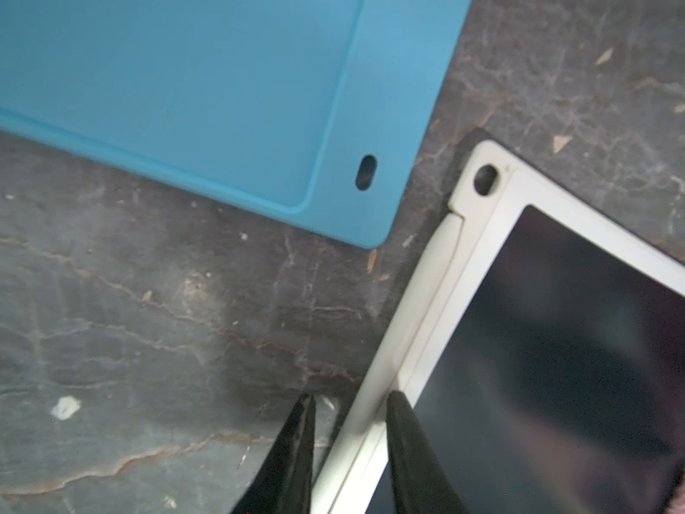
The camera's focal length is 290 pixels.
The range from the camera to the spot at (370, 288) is 8.5 centimetres.
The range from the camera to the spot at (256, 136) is 6.9 centimetres.
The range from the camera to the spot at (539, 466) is 10.9 centimetres.
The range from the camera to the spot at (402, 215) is 8.0 centimetres.
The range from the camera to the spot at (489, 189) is 8.2 centimetres.
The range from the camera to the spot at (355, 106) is 7.0 centimetres.
